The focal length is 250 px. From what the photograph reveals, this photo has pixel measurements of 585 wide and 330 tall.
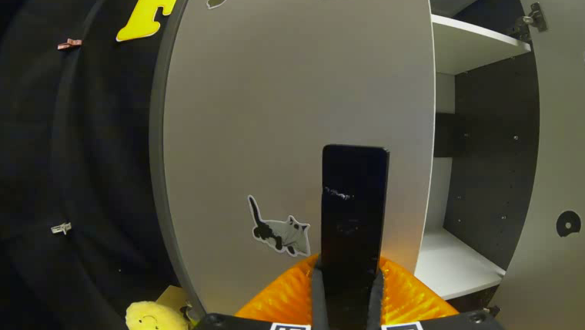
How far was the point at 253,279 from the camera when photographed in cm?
18.1

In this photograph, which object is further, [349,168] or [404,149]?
[404,149]

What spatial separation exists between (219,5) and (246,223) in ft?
0.61

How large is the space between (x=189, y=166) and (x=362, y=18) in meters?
0.17

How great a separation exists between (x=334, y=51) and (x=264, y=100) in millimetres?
58

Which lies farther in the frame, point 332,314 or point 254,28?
point 254,28

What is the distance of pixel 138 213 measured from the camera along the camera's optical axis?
597mm

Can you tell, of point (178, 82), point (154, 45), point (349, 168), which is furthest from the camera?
point (154, 45)

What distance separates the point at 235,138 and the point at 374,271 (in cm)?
12.4

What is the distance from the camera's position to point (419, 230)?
0.442 ft

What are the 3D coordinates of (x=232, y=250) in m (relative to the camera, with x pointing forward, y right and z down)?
(0.182, -0.050, 0.077)

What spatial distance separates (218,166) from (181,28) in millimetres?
127

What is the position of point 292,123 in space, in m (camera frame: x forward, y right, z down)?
(0.154, -0.001, -0.029)

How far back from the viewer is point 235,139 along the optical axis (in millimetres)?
163

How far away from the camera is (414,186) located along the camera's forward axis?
13.3cm

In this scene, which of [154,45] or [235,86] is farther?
[154,45]

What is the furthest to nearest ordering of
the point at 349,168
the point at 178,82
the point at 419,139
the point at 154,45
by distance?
1. the point at 154,45
2. the point at 178,82
3. the point at 419,139
4. the point at 349,168

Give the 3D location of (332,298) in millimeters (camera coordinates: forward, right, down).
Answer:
(114, 18, 82)

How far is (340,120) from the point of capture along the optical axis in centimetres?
14.5

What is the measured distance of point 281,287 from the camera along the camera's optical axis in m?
0.10

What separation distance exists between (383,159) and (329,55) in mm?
93

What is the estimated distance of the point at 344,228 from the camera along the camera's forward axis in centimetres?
10.7

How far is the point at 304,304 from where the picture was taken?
89mm
